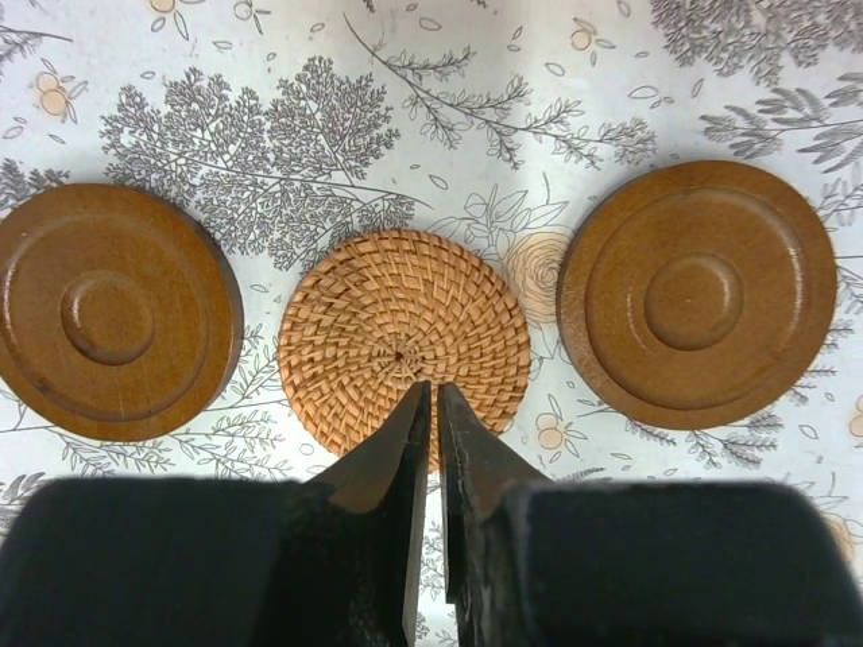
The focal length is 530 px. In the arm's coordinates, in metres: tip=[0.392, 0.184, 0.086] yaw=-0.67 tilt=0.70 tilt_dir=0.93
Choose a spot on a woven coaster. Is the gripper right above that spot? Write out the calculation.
Woven coaster: pixel (402, 309)
Going straight down, the gripper lands at: (440, 343)
Offset right in the image ≈ -0.016 m
Offset up in the image ≈ 0.014 m
Image right, in the arm's axes = (cos(yaw), sin(yaw)) = (cos(-0.67), sin(-0.67)) = (0.784, -0.621)
Image up, in the arm's axes = (-sin(yaw), cos(yaw)) = (0.621, 0.784)
Move = offset right · image right + offset up · image up = -0.016 · (0.784, -0.621) + 0.014 · (0.621, 0.784) = (-0.004, 0.021) m
Target = tip + move = (0.392, 0.184) + (-0.004, 0.021) = (0.388, 0.205) m
Distance to move = √((-0.004)² + 0.021²) = 0.021 m
Lined up (within 0.02 m)? 0.021 ≥ 0.02, so no
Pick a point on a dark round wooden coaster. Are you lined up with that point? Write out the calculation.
Dark round wooden coaster: pixel (696, 283)
Going straight down, the gripper lands at: (440, 343)
Offset right in the image ≈ 0.103 m
Offset up in the image ≈ 0.024 m
Image right, in the arm's axes = (cos(yaw), sin(yaw)) = (cos(-0.67), sin(-0.67)) = (0.784, -0.621)
Image up, in the arm's axes = (-sin(yaw), cos(yaw)) = (0.621, 0.784)
Move = offset right · image right + offset up · image up = 0.103 · (0.784, -0.621) + 0.024 · (0.621, 0.784) = (0.096, -0.045) m
Target = tip + move = (0.392, 0.184) + (0.096, -0.045) = (0.488, 0.139) m
Distance to move = √(0.096² + (-0.045)²) = 0.106 m
Lined up (within 0.02 m)? 0.106 ≥ 0.02, so no
